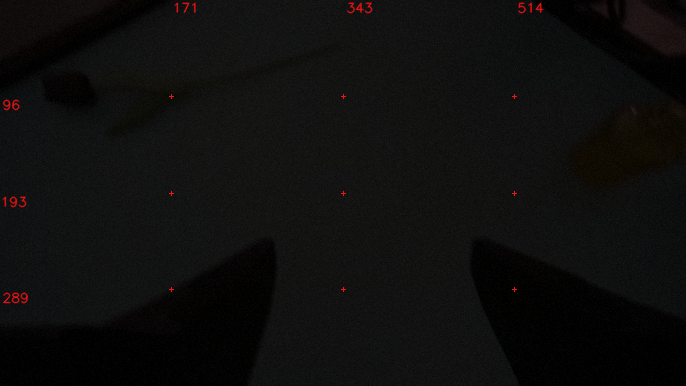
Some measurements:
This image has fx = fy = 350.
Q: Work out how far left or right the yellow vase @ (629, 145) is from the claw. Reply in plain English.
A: I need to move sideways to line up with the yellow vase @ (629, 145), and the move is 27.8cm to the right.
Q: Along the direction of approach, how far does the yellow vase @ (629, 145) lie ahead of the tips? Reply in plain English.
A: The forward offset of the yellow vase @ (629, 145) from the gripper's fingertips along the tool axis is 25.0cm.
